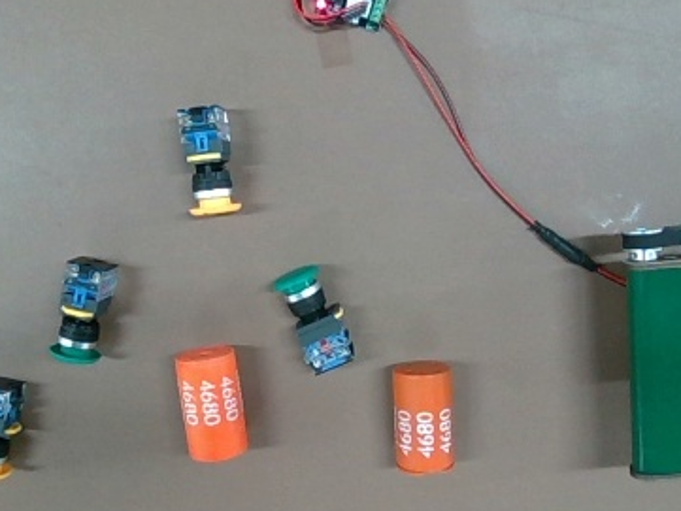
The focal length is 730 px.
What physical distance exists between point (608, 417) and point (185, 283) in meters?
0.354

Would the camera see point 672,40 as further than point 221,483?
No

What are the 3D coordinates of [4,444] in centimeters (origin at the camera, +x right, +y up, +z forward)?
(-26.8, -15.1, 57.5)

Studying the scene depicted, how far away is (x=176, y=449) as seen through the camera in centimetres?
59.4

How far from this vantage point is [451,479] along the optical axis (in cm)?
59.1

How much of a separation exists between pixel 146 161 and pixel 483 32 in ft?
0.892

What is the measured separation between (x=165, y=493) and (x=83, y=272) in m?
0.198

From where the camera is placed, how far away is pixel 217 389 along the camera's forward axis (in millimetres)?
544

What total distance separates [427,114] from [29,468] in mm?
433

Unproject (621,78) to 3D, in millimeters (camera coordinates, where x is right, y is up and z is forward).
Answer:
(209, 132, 548)

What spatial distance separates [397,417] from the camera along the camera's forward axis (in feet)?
1.813

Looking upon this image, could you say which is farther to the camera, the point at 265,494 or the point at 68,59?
the point at 265,494

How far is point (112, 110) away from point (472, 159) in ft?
0.906

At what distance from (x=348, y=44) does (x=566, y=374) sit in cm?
30.7

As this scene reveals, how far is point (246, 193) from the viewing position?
0.567 m

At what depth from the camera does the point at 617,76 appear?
0.548 meters

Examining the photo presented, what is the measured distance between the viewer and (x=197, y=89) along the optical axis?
55.7 centimetres

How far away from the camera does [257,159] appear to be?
0.563 m

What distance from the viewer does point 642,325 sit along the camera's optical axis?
50.3 cm

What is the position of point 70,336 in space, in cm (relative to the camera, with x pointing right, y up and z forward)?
(-20.5, -6.2, 55.2)
